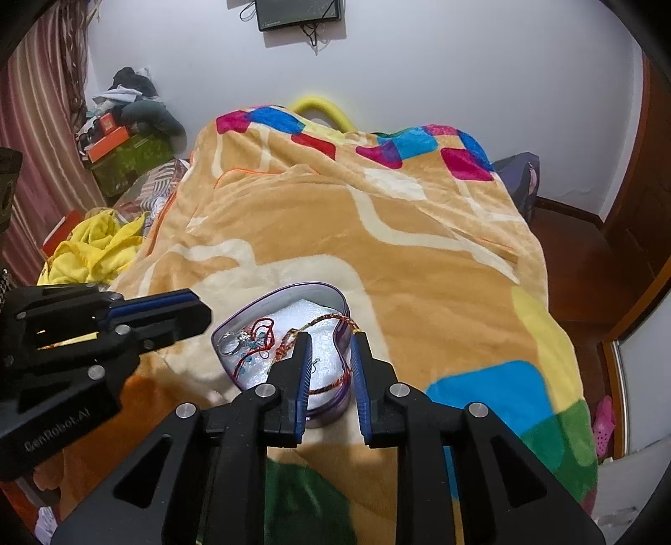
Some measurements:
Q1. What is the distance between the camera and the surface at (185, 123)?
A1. Looks like 51in.

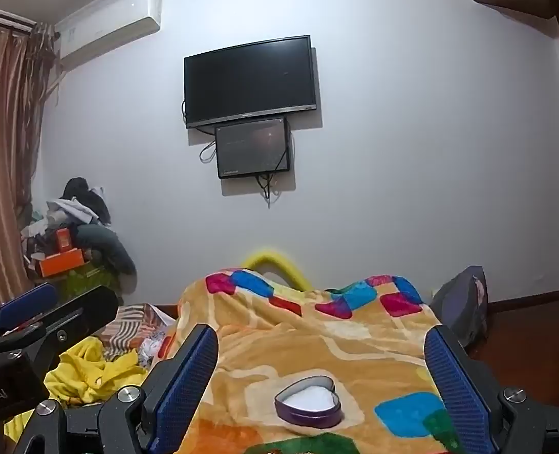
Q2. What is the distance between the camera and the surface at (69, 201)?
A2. Looks like 66in.

